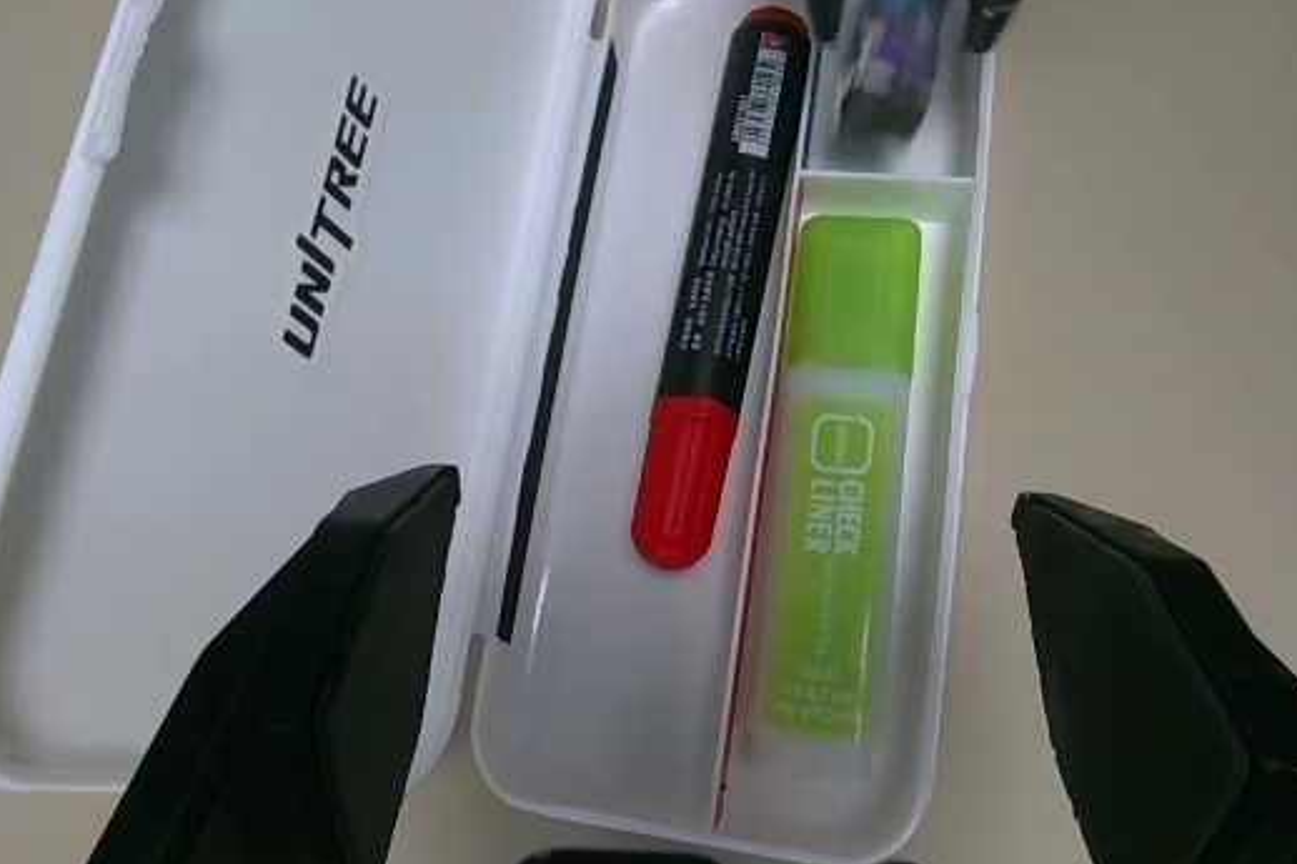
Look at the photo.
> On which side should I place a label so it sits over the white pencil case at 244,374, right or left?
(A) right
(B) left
(B) left
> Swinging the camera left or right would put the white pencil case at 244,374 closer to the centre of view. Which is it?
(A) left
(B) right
(A) left
